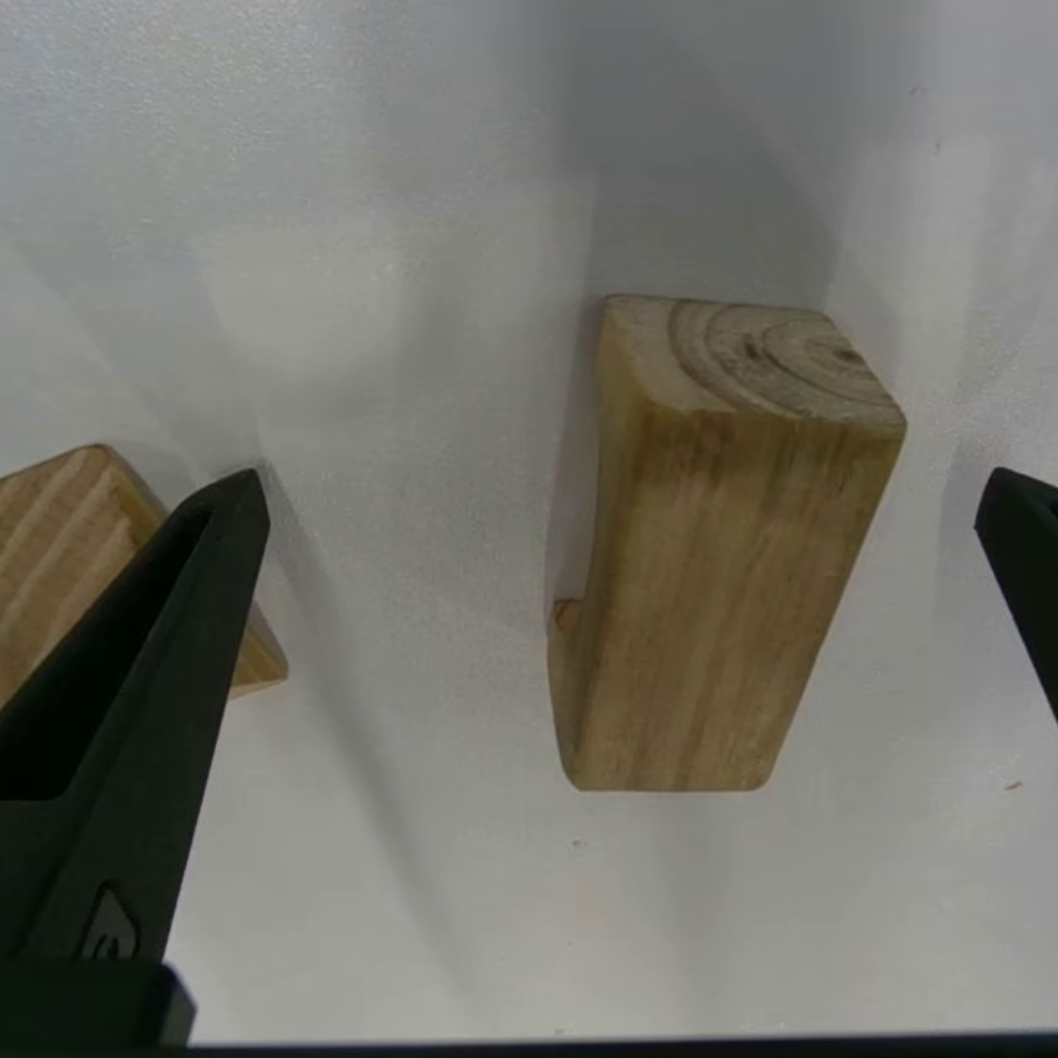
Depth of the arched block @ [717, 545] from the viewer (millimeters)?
107

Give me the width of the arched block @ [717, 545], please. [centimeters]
3.0

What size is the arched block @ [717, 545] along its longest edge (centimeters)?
6.6

